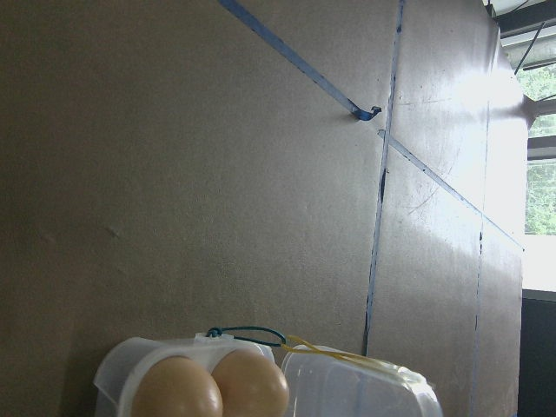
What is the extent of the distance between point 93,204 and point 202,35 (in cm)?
13.1

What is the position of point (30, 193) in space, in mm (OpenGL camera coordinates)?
(-114, 8, -186)

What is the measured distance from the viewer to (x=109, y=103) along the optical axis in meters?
0.214

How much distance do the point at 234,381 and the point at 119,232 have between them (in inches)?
4.00

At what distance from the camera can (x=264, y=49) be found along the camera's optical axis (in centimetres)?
30.5

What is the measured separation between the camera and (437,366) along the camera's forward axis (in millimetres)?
578

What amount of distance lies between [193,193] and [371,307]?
25.9 cm

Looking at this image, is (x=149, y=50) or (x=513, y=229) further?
(x=513, y=229)

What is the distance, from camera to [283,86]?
32.2cm

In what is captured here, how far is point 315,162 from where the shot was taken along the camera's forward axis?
0.354m

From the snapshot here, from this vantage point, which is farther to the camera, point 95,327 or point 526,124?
point 526,124

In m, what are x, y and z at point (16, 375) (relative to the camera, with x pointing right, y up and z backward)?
(-0.118, -0.075, -0.181)

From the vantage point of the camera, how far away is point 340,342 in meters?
0.384

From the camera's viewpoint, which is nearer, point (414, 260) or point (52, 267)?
point (52, 267)

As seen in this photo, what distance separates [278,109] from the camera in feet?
1.040

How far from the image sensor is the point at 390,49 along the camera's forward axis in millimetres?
468

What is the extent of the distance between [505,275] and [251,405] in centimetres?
85.6

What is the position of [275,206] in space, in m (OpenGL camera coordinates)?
(-0.002, 0.003, -0.314)

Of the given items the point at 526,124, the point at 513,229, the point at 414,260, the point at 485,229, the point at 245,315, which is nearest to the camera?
the point at 245,315

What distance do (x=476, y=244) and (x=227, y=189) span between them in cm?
60.4

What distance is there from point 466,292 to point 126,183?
2.073 feet

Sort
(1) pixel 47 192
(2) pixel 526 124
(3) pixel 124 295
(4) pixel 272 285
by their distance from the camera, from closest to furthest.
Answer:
1. (1) pixel 47 192
2. (3) pixel 124 295
3. (4) pixel 272 285
4. (2) pixel 526 124

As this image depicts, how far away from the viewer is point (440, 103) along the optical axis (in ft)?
1.943
